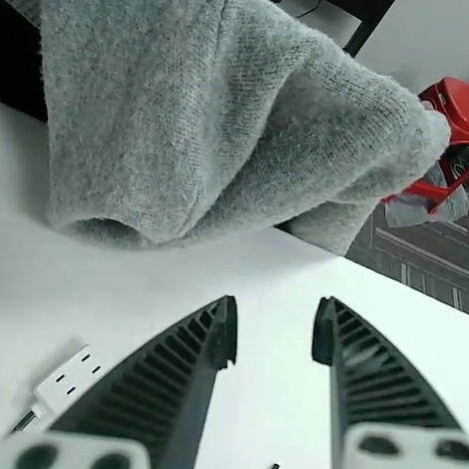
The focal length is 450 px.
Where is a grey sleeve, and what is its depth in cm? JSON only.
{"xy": [207, 130], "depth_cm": 26.4}
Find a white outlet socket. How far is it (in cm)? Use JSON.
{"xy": [65, 376], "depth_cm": 35.3}
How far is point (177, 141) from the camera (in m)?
0.260
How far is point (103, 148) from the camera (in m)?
0.275
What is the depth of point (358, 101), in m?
0.261
